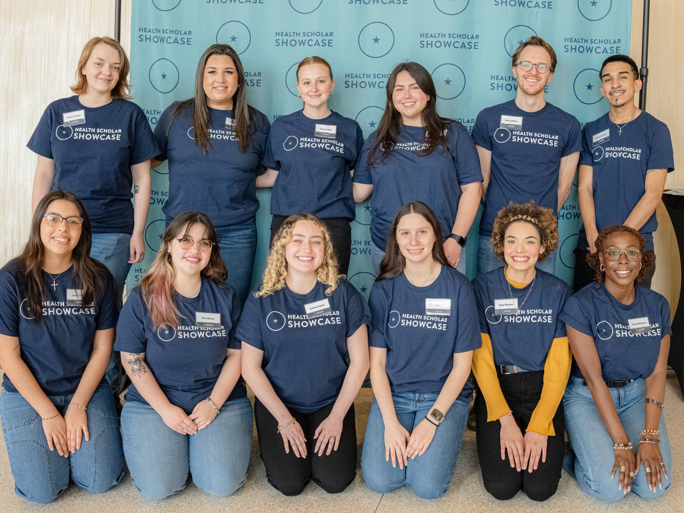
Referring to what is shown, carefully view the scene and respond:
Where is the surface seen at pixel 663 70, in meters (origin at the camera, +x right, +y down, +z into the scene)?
(1.91, -1.10, 3.40)

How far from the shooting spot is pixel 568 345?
7.50 ft

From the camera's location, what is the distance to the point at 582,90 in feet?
10.3

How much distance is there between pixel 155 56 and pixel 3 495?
2286mm

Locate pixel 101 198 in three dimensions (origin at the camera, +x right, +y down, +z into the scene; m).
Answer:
(-1.11, -0.27, 2.69)

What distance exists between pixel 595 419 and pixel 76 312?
202 cm

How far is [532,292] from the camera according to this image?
231 centimetres

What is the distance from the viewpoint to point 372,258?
9.63ft

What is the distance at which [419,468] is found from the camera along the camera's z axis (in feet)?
6.91

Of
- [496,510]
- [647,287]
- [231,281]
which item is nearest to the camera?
[496,510]

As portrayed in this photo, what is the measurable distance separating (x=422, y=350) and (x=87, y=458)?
51.0 inches

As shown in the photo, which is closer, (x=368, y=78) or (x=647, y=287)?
(x=647, y=287)

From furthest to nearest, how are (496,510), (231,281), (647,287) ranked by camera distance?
(231,281), (647,287), (496,510)

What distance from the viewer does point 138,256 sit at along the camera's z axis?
9.29 feet

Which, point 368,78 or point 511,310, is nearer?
point 511,310

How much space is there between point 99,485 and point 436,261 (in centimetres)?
151

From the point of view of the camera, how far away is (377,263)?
2.82 meters

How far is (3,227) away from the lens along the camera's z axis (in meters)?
3.82

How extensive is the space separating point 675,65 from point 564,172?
122 centimetres

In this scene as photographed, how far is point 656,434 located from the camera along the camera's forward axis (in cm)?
216

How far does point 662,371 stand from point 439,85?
183 centimetres

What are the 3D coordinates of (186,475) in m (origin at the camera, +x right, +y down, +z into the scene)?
(-0.57, 0.81, 2.14)

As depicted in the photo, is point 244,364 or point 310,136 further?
point 310,136
